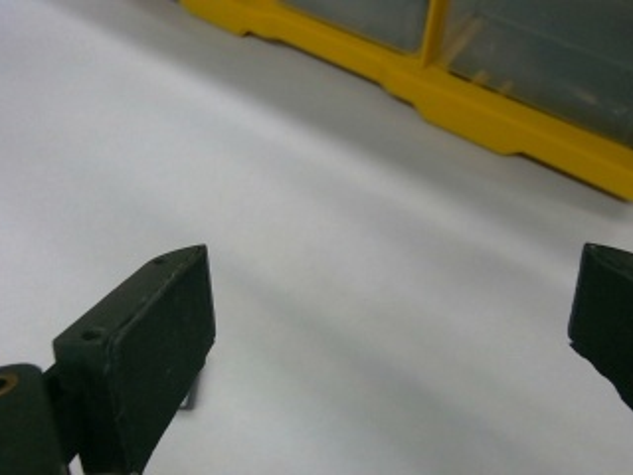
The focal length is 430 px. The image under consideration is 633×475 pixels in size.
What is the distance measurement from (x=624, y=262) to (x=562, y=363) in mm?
97

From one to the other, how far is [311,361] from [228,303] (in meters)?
0.04

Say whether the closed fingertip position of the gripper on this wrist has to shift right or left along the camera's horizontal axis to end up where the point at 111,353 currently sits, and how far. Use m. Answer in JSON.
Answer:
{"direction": "left", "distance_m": 0.048}

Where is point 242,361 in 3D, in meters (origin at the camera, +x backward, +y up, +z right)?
(-0.166, -0.047, -0.028)

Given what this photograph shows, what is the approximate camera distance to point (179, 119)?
9.73 inches

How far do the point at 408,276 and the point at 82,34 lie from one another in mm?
274

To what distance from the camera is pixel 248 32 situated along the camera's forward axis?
28.7 centimetres

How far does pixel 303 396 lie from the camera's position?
0.514 ft

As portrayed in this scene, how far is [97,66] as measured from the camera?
0.915 ft

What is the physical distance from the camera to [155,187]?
0.717 ft

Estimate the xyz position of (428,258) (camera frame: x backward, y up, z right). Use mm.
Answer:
(-188, -9, 50)

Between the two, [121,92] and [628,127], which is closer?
[628,127]

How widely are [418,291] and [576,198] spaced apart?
0.325 feet

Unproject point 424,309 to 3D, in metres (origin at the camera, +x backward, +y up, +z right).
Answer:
(-0.173, -0.030, 0.044)

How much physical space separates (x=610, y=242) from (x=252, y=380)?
0.555ft

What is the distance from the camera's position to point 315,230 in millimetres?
199

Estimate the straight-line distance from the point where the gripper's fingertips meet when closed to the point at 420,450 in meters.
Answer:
0.08

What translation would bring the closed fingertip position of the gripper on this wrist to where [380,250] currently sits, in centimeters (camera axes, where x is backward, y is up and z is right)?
(-8.0, 0.1, 1.0)

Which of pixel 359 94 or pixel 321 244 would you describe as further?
pixel 359 94

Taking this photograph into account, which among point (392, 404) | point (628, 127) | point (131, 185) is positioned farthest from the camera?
point (131, 185)

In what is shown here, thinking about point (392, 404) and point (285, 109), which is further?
point (285, 109)

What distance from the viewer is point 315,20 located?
0.26 m

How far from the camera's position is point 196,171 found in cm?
22.3

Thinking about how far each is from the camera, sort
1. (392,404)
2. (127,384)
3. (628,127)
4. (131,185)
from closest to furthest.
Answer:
1. (127,384)
2. (392,404)
3. (628,127)
4. (131,185)

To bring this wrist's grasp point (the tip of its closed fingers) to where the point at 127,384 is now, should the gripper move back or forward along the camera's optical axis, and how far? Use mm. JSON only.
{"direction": "back", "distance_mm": 45}

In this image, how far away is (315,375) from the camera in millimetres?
161

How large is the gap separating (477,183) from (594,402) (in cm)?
11.0
